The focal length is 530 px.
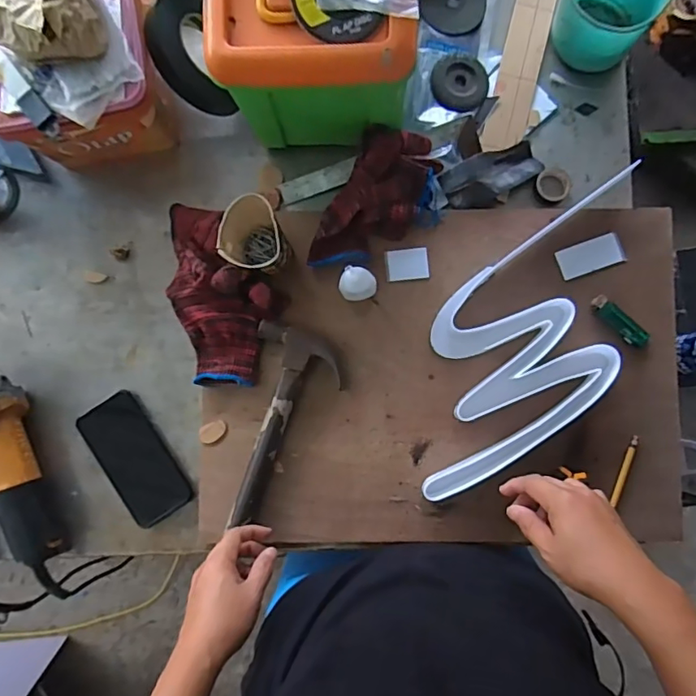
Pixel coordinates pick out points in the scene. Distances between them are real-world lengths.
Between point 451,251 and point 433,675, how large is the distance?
48.6 cm

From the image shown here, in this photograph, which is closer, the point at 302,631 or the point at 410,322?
the point at 302,631

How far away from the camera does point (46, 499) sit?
2.275 feet

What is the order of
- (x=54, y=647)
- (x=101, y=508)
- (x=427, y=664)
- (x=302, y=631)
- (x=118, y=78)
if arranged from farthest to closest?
(x=54, y=647) > (x=101, y=508) > (x=118, y=78) > (x=302, y=631) > (x=427, y=664)

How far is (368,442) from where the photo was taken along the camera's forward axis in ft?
2.168

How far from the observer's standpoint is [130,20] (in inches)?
25.36

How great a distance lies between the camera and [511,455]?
0.611 metres

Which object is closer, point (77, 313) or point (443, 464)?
point (443, 464)

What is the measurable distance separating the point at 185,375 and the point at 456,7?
60.1 centimetres

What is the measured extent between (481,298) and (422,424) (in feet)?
0.587

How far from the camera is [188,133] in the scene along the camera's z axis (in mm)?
743

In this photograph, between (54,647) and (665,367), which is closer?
(665,367)

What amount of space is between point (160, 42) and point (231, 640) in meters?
0.649

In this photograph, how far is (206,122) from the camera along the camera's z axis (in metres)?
0.744

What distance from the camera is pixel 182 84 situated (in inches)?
26.79

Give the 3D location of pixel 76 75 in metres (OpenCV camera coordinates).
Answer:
(-0.292, -0.294, 0.624)

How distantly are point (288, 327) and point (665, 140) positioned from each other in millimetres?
1124

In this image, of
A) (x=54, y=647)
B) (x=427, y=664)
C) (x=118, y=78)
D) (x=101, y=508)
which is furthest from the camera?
(x=54, y=647)

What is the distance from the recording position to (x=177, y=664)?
47.5 centimetres

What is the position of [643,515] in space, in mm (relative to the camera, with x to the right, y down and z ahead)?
(356, 202, 603)

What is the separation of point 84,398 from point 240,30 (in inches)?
18.62

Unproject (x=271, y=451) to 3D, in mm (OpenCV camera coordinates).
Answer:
(-91, 128, 654)

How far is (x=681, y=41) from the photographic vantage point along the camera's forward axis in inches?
48.50
